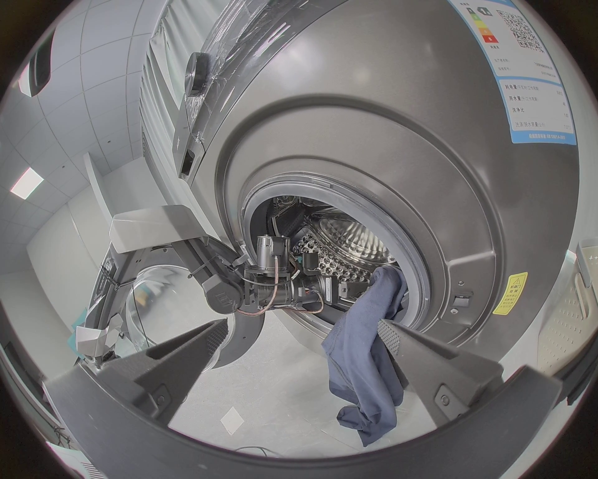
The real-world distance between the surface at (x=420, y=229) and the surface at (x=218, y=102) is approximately 0.24 m.
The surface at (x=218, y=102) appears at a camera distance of 0.14 m.
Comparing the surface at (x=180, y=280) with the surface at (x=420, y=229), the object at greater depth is the surface at (x=180, y=280).
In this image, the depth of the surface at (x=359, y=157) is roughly 0.11 m.
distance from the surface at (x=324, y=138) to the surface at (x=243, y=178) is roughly 0.14 m
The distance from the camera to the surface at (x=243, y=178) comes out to 0.22 m.
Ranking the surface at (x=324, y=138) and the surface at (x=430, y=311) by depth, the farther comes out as the surface at (x=430, y=311).
